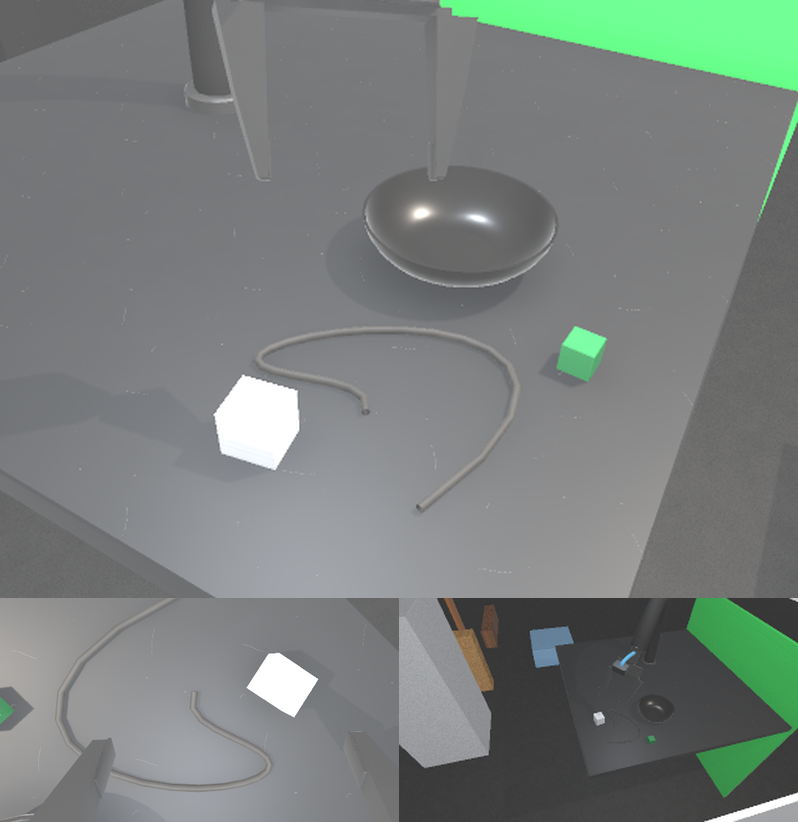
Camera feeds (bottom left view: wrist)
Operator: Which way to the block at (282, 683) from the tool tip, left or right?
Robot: right
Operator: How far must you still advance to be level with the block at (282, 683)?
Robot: about 15.0 cm
